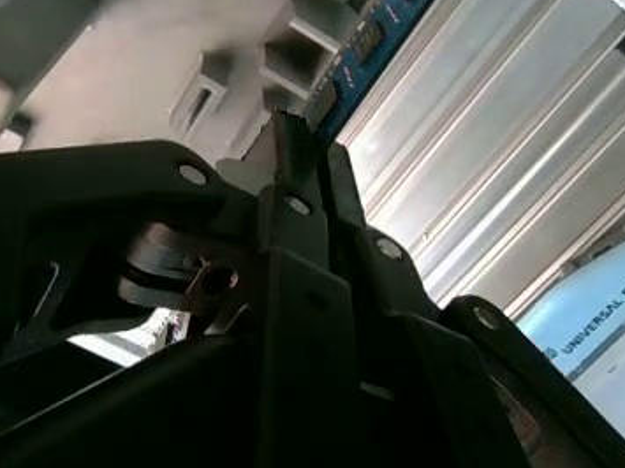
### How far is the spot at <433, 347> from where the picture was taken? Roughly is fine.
The spot at <433, 347> sits about 0.10 meters away.

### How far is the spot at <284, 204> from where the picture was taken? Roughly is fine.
The spot at <284, 204> sits about 0.12 meters away.

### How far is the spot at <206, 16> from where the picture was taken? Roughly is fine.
The spot at <206, 16> sits about 0.34 meters away.

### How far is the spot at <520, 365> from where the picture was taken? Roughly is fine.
The spot at <520, 365> sits about 0.12 meters away.

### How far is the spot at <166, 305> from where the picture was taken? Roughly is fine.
The spot at <166, 305> sits about 0.11 meters away.

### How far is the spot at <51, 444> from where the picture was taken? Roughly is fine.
The spot at <51, 444> sits about 0.07 meters away.

